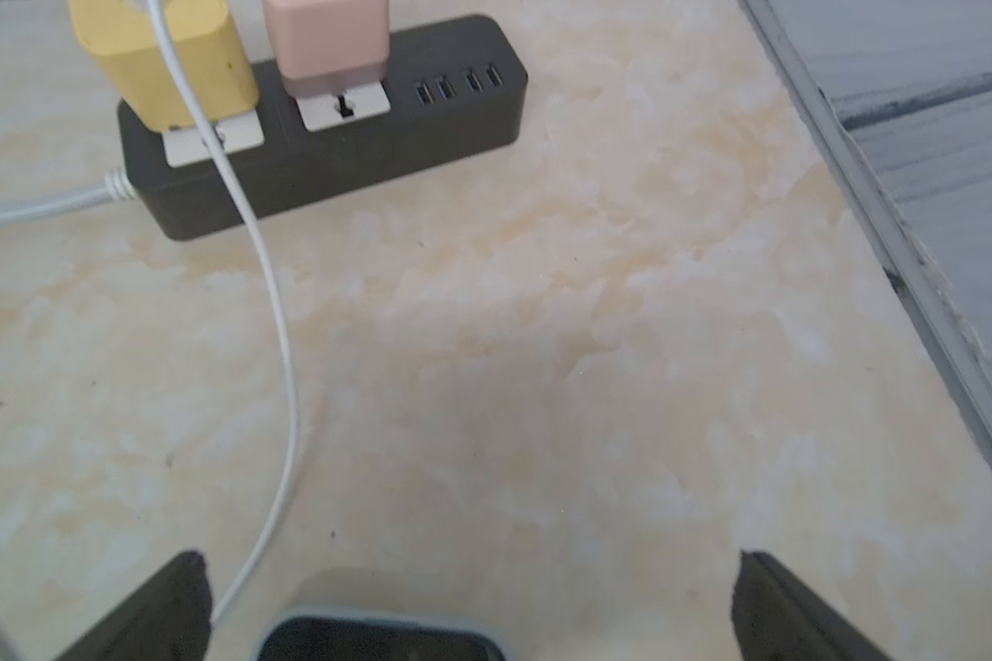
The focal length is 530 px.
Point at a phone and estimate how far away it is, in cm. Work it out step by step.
Position in the image: (334, 654)
Opposite edges: (257, 655), (508, 655)
Size in the image = 508 - 257 = 251 px
Real size ~ 6.8 cm
Distance = focal length * real size / size in the image = 530 * 6.8 / 251 = 14.4 cm
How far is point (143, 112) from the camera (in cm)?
16.4
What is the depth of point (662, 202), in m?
0.237
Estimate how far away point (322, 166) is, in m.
0.195
